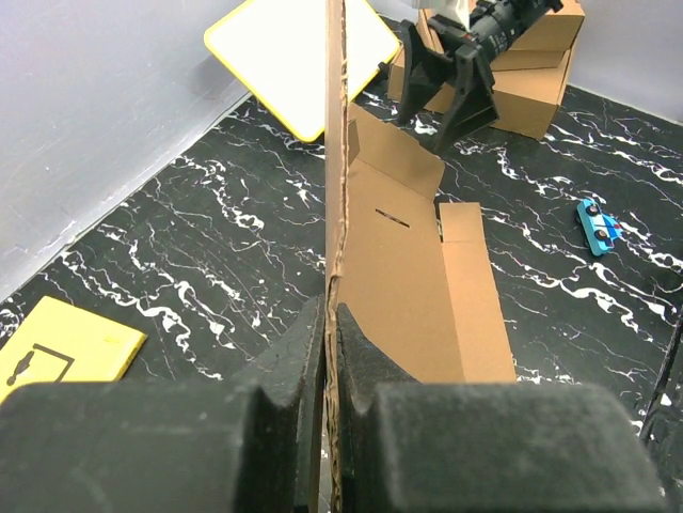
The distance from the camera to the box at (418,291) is 472 mm.
